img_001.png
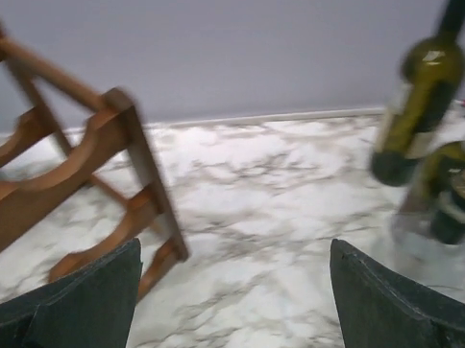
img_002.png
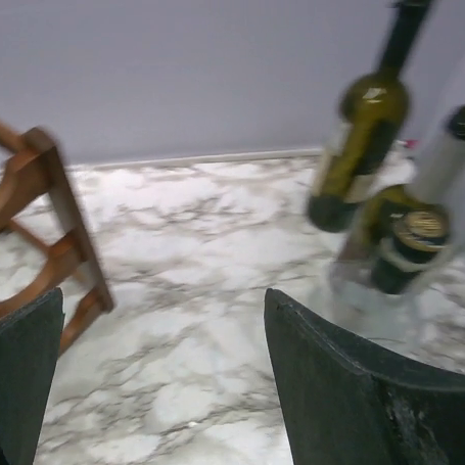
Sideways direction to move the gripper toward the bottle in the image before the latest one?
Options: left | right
right
